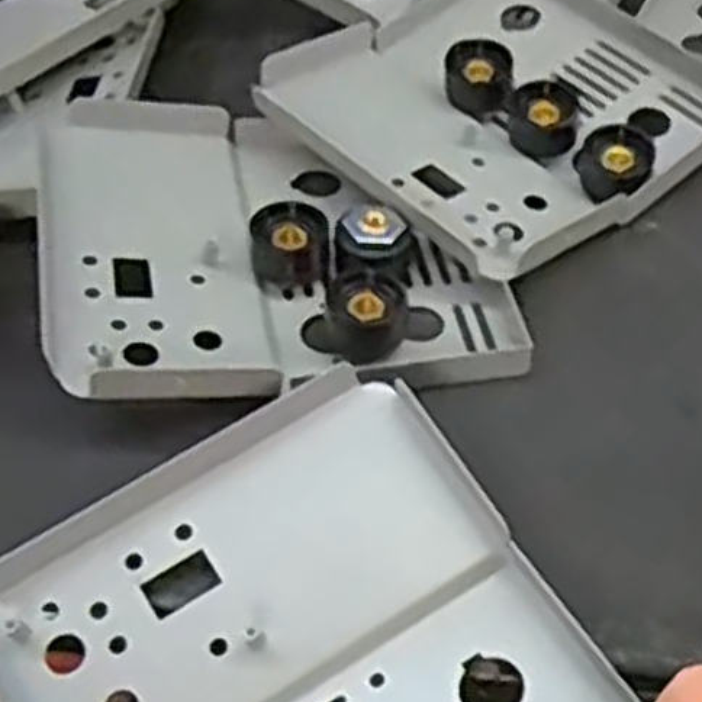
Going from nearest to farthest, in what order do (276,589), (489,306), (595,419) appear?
(276,589) < (595,419) < (489,306)

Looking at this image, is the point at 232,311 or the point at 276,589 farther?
the point at 232,311

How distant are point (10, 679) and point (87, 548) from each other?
0.151ft

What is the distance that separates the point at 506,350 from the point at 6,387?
0.188m

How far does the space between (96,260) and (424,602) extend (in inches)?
7.38

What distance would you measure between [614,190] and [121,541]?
25.2cm

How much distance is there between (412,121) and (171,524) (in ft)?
0.758

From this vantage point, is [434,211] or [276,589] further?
[434,211]

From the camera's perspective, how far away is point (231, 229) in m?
0.477

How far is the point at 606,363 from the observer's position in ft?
1.410

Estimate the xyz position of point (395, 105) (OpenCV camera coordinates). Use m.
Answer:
(0.020, -0.109, 0.529)

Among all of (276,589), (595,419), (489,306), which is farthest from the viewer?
(489,306)

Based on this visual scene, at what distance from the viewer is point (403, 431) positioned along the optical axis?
38.3cm

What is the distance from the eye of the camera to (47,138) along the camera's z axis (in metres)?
0.495

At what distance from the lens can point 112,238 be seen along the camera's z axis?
1.516 ft

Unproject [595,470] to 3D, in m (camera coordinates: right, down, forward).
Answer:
(0.085, 0.042, 0.397)

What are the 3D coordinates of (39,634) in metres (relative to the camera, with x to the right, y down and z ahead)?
(-0.096, 0.088, 0.361)

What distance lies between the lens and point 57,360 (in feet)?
1.349

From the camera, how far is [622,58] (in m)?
0.554

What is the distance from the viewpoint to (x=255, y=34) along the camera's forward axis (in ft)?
2.032

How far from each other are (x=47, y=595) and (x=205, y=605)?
0.050 metres

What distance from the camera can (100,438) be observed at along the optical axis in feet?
1.386

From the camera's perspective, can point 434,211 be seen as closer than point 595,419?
No
